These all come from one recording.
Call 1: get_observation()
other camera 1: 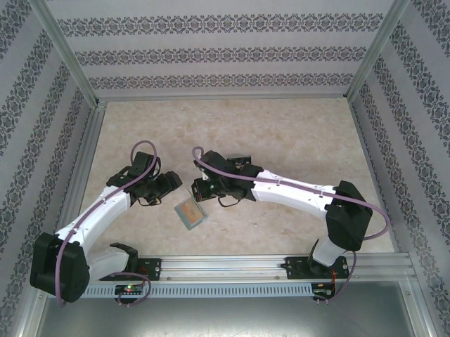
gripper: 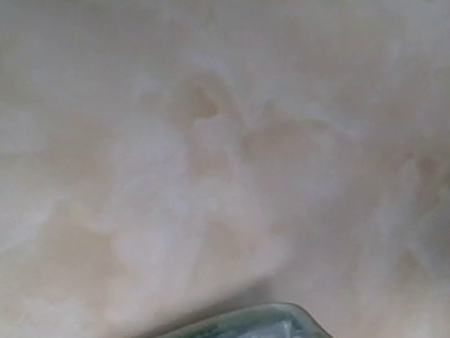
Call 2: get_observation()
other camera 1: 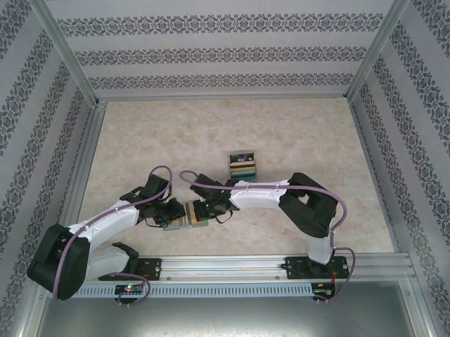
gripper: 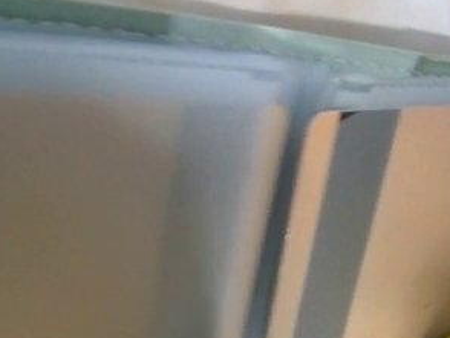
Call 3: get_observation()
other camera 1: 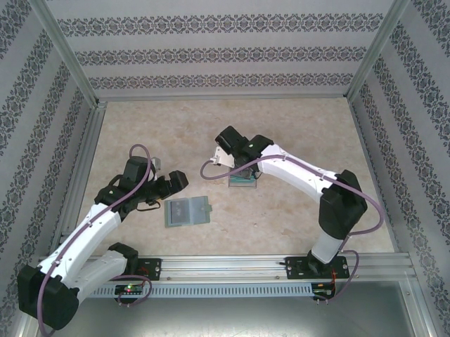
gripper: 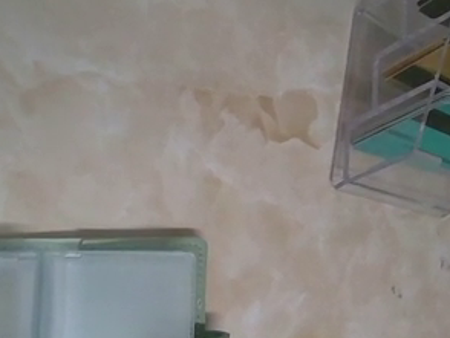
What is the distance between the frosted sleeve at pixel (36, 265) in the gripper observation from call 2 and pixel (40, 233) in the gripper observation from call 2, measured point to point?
approximately 4 mm

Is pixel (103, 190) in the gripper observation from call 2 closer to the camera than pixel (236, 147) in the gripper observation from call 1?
yes

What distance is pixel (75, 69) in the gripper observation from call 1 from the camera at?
approximately 155 mm

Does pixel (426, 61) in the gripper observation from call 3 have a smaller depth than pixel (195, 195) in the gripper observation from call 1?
no

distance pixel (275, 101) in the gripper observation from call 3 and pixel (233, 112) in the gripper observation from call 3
approximately 27 mm

